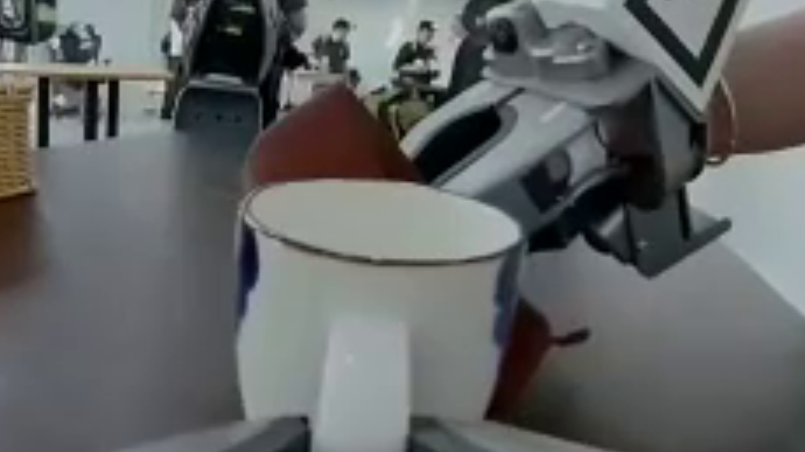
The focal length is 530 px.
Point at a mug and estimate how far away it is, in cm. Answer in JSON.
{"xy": [379, 299], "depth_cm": 11.9}
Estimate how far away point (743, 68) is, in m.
0.215
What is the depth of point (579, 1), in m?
0.184
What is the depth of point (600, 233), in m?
0.226
